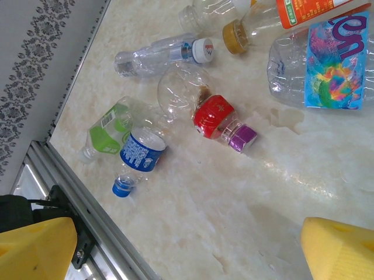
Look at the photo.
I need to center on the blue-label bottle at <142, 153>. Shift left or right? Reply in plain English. Horizontally, the blue-label bottle at <142, 153> is offset from the gripper to the left.
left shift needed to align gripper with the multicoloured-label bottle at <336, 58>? No
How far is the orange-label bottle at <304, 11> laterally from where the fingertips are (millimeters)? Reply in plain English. For the fingers to line up with the orange-label bottle at <304, 11>, the hand should shift 121 millimeters right.
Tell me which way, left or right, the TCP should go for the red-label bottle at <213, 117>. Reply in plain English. In the photo, the red-label bottle at <213, 117> is found to the right of the gripper.
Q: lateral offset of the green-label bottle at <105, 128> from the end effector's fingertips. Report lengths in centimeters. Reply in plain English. Seen from the wrist camera, the green-label bottle at <105, 128> is offset from the fingertips by 13.2 centimeters left.
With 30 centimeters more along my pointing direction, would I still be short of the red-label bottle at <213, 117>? No
